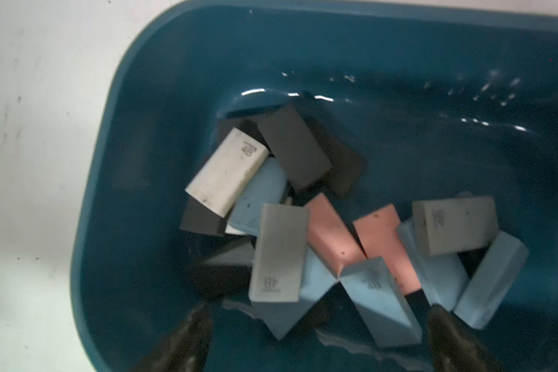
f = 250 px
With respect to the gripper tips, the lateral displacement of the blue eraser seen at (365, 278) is 1.0 inches right.
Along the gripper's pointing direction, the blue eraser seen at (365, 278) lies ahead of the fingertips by 1.2 inches.
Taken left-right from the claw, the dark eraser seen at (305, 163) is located 0.2 inches left.
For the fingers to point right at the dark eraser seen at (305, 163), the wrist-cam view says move up.
